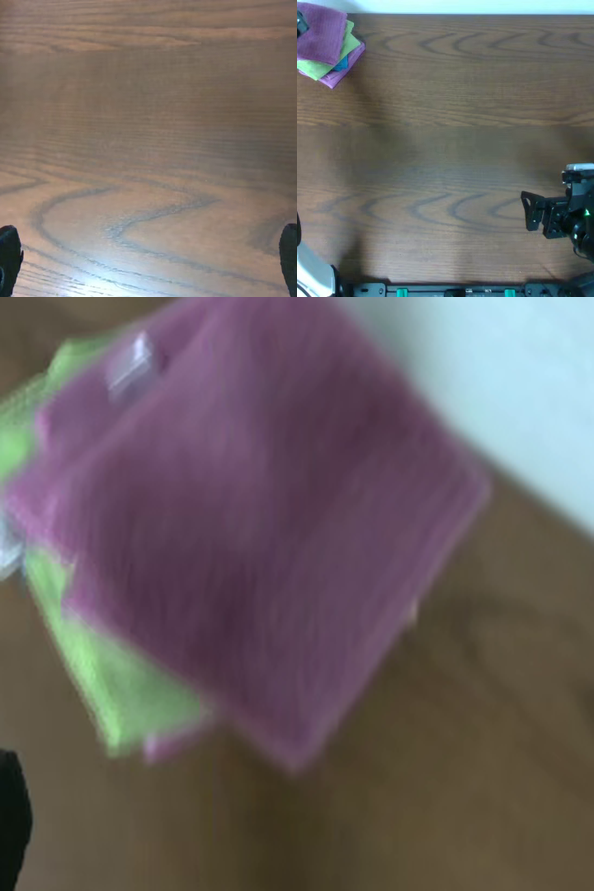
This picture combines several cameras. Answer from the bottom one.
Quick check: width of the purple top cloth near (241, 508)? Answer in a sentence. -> My estimate is 15.2 centimetres.
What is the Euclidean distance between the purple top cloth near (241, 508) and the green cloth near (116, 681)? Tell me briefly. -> 8.5 centimetres or so.
